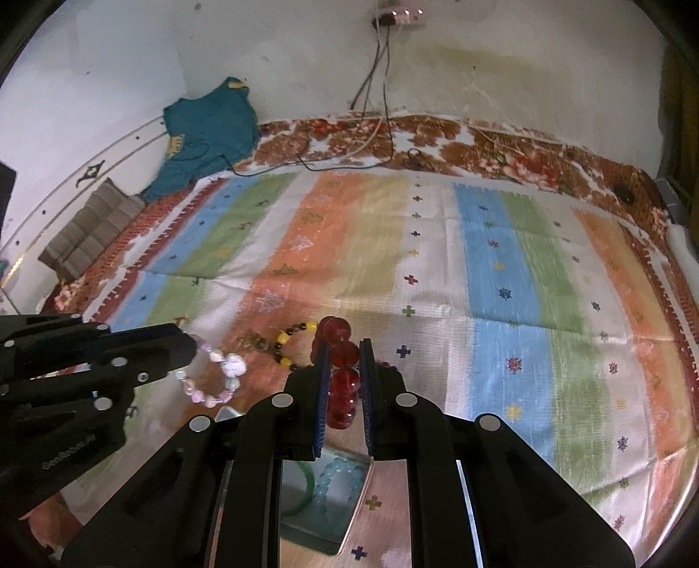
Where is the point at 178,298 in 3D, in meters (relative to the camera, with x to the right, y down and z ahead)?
(-0.286, 0.022, 0.386)

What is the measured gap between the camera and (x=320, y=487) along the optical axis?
201mm

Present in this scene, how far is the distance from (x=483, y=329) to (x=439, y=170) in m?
0.479

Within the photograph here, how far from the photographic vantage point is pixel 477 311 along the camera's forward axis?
32.8 centimetres

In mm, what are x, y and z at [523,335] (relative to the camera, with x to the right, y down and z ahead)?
(226, 65, 292)

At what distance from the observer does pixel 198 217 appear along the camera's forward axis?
0.564 meters

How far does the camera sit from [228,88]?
80.1 cm

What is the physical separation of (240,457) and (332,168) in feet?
2.254

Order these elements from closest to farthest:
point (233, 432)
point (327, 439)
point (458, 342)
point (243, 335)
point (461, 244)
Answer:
point (233, 432)
point (327, 439)
point (458, 342)
point (243, 335)
point (461, 244)

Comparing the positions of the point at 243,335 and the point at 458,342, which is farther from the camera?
the point at 243,335

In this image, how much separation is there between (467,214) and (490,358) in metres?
0.310

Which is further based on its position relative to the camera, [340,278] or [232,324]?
[340,278]

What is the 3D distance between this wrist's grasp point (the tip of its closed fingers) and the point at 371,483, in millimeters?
173

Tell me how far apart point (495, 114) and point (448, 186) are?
1.545ft

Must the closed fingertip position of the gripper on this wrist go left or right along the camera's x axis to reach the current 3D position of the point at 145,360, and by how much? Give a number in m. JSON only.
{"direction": "left", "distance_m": 0.091}

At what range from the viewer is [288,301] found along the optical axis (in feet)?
1.218

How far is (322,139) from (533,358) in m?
0.820

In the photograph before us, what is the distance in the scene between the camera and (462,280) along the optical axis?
367mm

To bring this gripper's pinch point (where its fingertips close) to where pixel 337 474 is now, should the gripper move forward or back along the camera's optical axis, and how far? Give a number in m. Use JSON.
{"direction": "forward", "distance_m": 0.081}

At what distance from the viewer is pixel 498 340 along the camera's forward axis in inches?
11.50

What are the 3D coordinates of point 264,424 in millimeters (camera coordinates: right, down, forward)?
(-24, 40, 67)

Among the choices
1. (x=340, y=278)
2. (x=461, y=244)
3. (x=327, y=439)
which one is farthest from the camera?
(x=461, y=244)

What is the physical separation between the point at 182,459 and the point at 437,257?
40.8cm

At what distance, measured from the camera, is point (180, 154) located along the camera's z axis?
0.728 metres

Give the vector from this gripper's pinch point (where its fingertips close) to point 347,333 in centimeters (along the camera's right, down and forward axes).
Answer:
(-0.2, -1.3, 0.1)

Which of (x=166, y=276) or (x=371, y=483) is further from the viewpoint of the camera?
(x=166, y=276)

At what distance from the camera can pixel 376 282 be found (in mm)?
377
